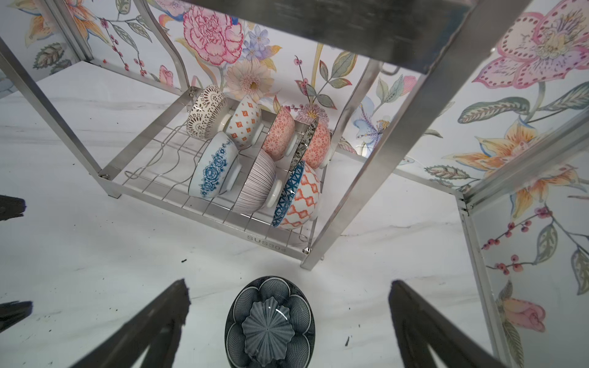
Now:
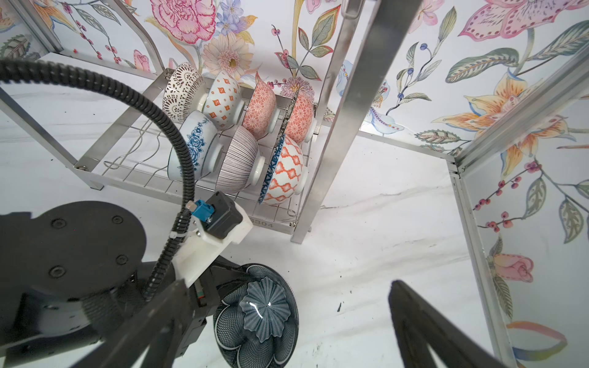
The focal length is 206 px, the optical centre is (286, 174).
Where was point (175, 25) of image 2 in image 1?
[204, 47]
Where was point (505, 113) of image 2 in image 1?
[515, 157]
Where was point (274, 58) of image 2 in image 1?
[293, 85]
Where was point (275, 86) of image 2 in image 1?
[292, 110]
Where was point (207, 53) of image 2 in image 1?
[230, 74]
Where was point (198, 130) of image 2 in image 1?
[222, 150]
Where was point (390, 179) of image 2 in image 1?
[399, 211]
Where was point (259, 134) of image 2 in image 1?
[276, 157]
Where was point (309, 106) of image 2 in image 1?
[327, 135]
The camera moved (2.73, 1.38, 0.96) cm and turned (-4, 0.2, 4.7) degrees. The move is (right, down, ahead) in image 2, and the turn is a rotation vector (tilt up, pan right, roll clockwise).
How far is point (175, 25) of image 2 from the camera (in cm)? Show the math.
Same point in image 1: (204, 47)
Lens distortion: small, but non-square pixels can throw off triangulation
Depth ≈ 49.1 cm
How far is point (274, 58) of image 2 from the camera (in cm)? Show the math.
Same point in image 1: (293, 85)
Lens distortion: small, but non-square pixels can throw off triangulation
Depth ≈ 49.7 cm
